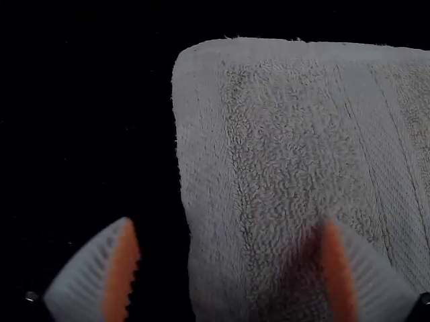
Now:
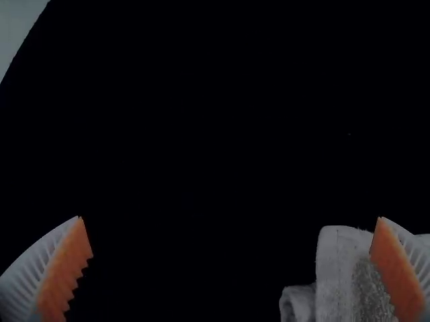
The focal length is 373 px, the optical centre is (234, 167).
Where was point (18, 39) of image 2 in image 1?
out of view
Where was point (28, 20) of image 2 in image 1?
out of view
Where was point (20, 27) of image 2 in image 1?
out of view
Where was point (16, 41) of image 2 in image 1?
out of view
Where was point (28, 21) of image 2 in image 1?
out of view
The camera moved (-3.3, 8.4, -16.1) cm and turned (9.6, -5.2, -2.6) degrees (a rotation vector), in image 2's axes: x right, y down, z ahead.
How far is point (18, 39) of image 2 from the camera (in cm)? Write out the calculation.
In image 1: out of view, so can't triangulate
Depth by eye ≈ 35.7 cm
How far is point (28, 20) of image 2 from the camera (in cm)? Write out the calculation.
In image 1: out of view, so can't triangulate
Depth by eye ≈ 38.3 cm
